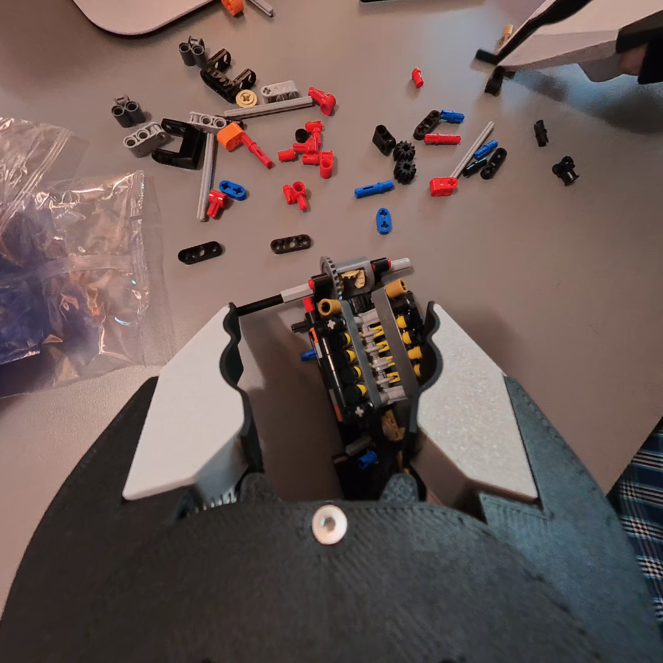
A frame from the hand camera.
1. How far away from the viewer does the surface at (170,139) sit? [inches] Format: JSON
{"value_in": 6.6}
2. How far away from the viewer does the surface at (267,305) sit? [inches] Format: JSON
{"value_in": 5.6}
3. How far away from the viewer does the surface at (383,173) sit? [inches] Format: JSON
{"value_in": 6.9}
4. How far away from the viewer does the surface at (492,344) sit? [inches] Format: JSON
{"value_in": 6.5}
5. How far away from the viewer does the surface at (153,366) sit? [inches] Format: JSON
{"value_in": 5.8}
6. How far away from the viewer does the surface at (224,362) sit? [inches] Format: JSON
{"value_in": 3.7}
